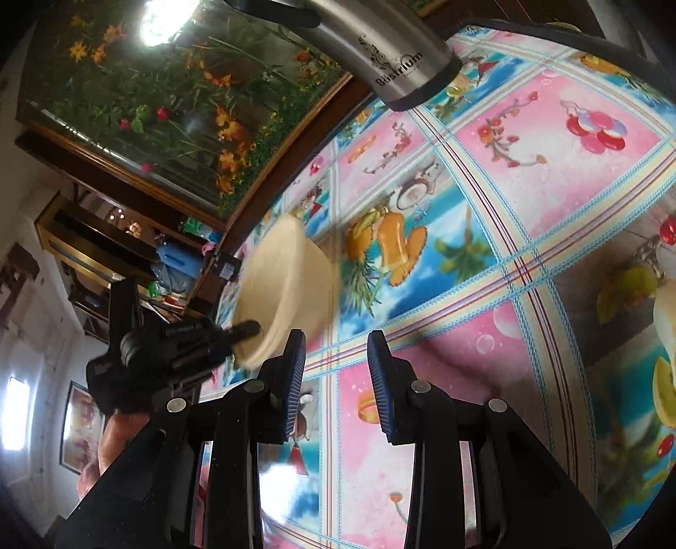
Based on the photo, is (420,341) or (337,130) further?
(337,130)

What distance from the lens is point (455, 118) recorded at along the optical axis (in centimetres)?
18.4

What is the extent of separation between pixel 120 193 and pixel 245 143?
951 mm

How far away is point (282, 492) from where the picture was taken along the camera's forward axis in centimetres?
15.6

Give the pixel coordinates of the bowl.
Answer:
[287, 292]

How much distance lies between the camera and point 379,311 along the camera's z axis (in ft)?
0.556

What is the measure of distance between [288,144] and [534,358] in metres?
1.174

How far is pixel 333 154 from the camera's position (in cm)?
37.9

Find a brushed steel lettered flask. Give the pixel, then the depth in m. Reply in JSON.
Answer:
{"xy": [380, 55], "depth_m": 0.199}

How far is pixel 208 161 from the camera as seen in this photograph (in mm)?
1150

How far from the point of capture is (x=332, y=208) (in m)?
0.297

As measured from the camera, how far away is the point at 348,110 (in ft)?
3.018

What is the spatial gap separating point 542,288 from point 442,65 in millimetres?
262

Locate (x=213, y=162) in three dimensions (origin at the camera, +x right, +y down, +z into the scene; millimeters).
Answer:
(-627, -589, 1153)

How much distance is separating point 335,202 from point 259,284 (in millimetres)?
130

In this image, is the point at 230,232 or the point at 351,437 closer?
the point at 351,437

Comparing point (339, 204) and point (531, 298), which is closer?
point (531, 298)

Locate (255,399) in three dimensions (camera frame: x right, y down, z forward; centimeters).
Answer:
(-2.5, 3.9, 7.3)

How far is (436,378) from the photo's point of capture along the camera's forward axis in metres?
0.116
